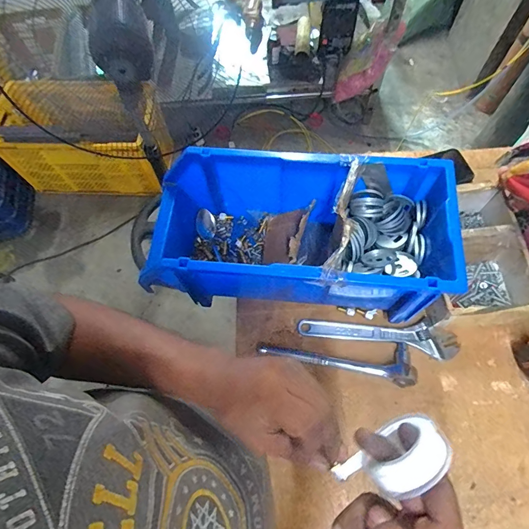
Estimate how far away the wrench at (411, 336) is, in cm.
60.6
